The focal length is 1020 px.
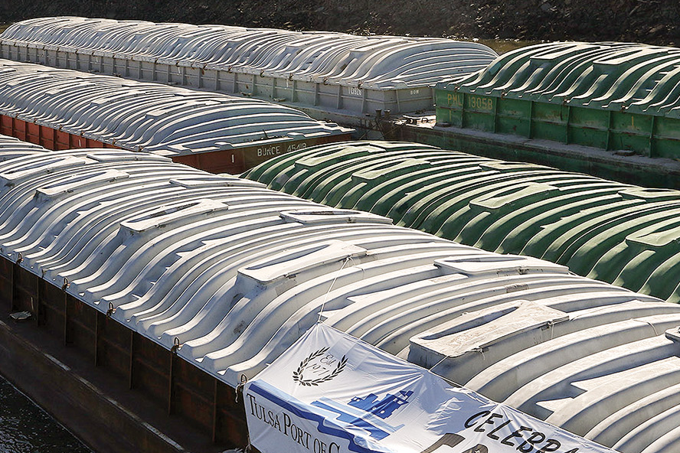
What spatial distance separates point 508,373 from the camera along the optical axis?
9.59 m

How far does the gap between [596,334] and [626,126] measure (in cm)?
1364

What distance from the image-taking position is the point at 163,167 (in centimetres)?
1902

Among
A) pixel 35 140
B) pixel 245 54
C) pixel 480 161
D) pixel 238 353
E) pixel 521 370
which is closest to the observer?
pixel 521 370

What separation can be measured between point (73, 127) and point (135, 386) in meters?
16.1

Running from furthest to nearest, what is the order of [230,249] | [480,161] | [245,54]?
[245,54], [480,161], [230,249]

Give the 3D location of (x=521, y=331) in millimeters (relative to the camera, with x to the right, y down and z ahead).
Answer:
(1783, 1045, 10214)

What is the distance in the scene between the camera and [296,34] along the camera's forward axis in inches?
1463

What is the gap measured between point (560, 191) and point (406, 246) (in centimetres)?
452

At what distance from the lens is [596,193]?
17207 millimetres

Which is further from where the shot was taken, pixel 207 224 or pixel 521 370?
pixel 207 224

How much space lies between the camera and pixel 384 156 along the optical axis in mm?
20537

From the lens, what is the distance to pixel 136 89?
30.7 metres

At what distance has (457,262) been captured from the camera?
12.8 m

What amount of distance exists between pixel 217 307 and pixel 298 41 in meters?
23.5

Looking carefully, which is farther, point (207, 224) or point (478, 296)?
point (207, 224)

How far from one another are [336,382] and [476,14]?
53.1 meters

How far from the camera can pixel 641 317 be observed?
36.4 ft

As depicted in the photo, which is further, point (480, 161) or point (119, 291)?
point (480, 161)

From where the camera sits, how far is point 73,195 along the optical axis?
667 inches

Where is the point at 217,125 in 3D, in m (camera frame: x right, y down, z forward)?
(-3.08, -2.56, 25.55)

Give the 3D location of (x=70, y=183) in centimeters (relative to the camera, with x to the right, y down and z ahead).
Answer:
(-474, -77, 1756)

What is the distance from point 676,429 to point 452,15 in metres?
56.0
